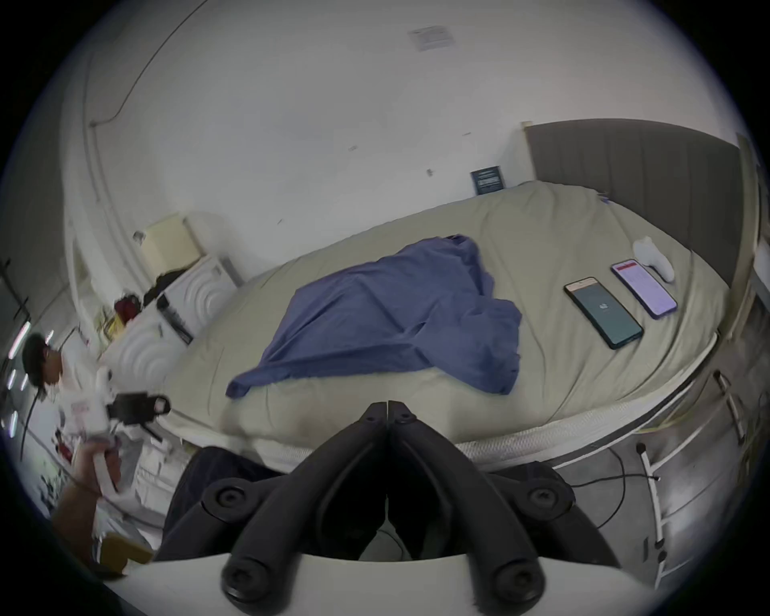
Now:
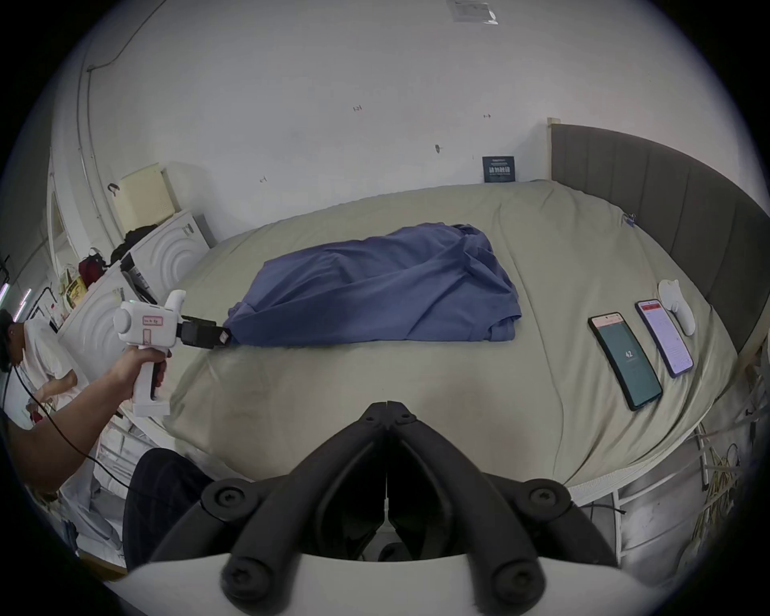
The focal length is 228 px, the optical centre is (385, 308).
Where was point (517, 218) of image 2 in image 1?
[503, 221]
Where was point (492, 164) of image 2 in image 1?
[480, 177]
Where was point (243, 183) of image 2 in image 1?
[261, 225]
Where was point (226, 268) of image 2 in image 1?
[259, 300]
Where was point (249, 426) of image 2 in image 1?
[299, 407]
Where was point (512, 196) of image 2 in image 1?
[499, 202]
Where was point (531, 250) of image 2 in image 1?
[514, 245]
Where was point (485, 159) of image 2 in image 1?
[473, 173]
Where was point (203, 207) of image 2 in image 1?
[228, 251]
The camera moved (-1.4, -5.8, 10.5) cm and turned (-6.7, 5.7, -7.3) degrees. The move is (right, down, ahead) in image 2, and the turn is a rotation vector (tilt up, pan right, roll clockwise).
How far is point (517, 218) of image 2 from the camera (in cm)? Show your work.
Same point in image 1: (503, 221)
Lens distortion: too large to triangulate
Estimated depth ≈ 53.3 cm
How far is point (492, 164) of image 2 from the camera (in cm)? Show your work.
Same point in image 1: (480, 177)
Lens distortion: too large to triangulate
Estimated depth ≈ 92.4 cm
